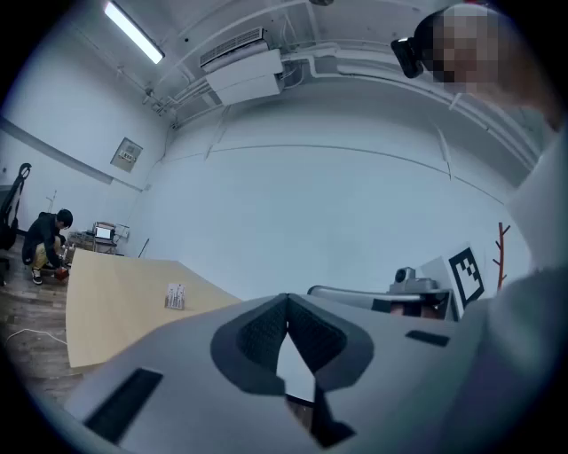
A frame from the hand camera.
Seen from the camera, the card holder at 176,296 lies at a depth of 0.531 meters.
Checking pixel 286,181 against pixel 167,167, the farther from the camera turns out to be pixel 167,167.
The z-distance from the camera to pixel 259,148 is 1.184 meters.
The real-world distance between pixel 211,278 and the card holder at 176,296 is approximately 0.540 meters.
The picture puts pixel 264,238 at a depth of 0.981 meters.
